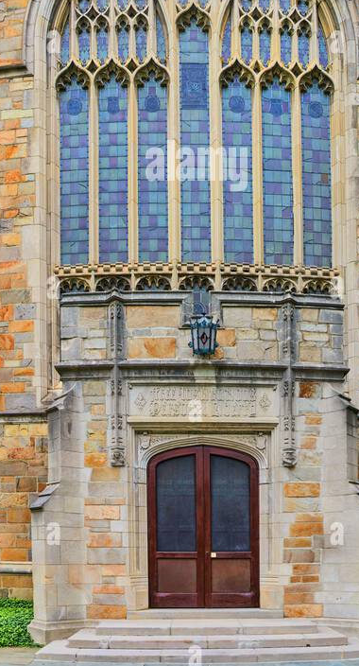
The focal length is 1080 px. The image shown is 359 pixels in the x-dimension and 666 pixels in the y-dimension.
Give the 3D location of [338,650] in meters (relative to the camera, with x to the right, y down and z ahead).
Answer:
(1.86, 3.67, 13.00)

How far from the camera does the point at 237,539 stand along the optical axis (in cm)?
1471

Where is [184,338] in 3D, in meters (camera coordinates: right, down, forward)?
(0.07, 0.07, 14.74)

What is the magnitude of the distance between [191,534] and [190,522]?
0.53ft

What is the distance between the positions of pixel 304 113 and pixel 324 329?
4.34 metres

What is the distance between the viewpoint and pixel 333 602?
14.2 metres

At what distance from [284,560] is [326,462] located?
137 cm

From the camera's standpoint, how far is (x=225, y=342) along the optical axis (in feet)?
48.4

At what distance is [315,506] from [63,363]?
3.82m

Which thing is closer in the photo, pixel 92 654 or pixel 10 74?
pixel 92 654

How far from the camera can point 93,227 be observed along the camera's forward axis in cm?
1709

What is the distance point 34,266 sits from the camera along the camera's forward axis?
55.5 feet

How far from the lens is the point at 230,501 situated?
14788mm

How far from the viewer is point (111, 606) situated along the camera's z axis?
14229mm

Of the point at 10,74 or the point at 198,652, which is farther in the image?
the point at 10,74

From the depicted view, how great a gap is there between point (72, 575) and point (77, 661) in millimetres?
1523

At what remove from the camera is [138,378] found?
14.6 m

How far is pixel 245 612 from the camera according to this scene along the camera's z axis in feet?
47.0

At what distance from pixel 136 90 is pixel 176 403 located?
18.4ft

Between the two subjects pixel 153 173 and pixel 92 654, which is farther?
pixel 153 173

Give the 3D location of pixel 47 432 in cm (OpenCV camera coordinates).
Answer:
(-190, 142, 1580)
